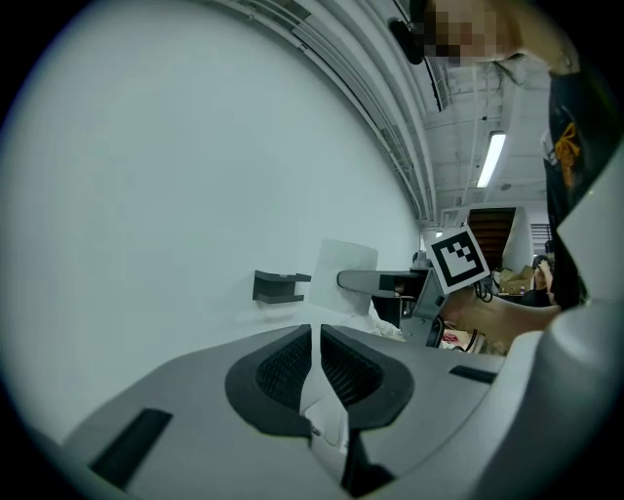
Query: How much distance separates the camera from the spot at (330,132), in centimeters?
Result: 75.1 centimetres.
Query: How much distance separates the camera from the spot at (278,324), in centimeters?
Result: 52.2 centimetres.
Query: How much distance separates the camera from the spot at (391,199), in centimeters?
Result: 158.9 centimetres.
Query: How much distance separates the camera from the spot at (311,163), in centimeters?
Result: 64.0 centimetres.
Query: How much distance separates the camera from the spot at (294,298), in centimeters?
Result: 48.7 centimetres.
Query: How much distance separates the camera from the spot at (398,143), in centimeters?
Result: 138.1 centimetres.
